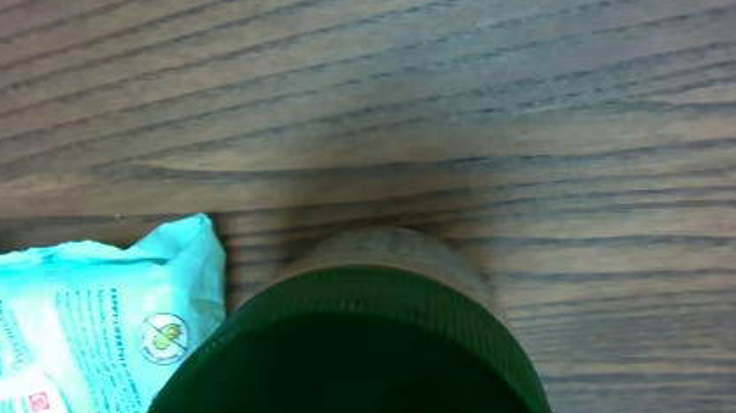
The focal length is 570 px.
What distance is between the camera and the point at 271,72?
157 mm

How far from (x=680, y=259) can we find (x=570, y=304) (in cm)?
3.1

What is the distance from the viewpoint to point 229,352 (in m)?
0.075

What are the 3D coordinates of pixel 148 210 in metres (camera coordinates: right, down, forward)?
(-0.063, 0.001, 0.164)

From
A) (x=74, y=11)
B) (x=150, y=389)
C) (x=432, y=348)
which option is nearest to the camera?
(x=432, y=348)

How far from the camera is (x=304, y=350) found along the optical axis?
0.075 meters

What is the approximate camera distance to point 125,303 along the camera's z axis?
0.456 ft

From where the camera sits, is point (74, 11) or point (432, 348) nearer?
point (432, 348)

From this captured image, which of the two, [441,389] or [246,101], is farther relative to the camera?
[246,101]

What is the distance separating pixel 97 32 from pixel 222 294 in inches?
3.20

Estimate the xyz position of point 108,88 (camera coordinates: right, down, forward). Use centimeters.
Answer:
(-7.4, -3.3, 16.2)

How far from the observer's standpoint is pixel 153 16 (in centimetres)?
15.9

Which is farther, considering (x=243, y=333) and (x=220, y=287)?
(x=220, y=287)

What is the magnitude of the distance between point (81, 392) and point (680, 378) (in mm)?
162

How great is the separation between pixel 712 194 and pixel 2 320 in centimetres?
18.9

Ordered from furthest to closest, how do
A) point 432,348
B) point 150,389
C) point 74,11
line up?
1. point 74,11
2. point 150,389
3. point 432,348

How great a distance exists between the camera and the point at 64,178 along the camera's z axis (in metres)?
0.165

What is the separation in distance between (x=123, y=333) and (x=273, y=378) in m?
0.081

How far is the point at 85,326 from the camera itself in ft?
0.464

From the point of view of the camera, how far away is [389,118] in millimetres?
155

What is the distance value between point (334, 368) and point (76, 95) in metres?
0.130

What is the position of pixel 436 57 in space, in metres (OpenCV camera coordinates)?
(0.018, -0.039, 0.153)

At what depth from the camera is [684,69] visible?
0.483 feet
